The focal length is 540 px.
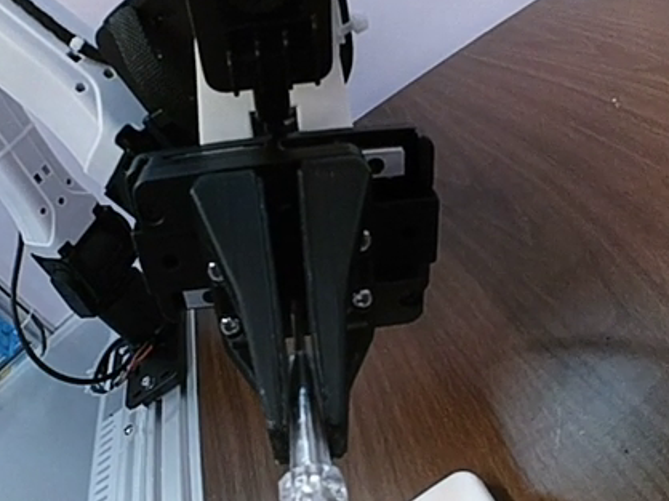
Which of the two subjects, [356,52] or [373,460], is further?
[356,52]

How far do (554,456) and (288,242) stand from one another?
167 mm

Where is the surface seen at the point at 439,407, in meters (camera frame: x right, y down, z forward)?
(0.058, 0.085, 0.284)

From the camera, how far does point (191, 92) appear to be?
0.22 metres

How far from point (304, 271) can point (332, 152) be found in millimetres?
42

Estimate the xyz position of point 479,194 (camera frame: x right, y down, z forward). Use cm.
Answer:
(10.9, -4.2, 39.9)

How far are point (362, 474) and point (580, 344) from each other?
0.14 metres

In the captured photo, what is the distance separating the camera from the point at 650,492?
0.609ft

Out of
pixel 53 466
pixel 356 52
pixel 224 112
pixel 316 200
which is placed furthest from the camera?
pixel 356 52

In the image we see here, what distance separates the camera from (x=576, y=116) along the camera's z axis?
1.300 ft

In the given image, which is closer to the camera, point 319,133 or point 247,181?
point 247,181

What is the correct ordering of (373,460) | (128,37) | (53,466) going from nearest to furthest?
(128,37) < (373,460) < (53,466)

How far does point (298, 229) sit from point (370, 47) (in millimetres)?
533

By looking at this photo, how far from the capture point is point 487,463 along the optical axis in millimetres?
243

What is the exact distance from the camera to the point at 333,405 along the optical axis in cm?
11.0

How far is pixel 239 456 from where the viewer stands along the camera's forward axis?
34.1 cm

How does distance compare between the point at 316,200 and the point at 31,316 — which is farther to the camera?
the point at 31,316

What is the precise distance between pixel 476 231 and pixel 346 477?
0.19m

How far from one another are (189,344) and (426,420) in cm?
27.1

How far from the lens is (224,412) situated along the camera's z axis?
383mm

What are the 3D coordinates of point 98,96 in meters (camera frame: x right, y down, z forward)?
(-0.121, -0.081, 0.256)

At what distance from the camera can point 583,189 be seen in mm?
337

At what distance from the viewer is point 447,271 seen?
1.176ft
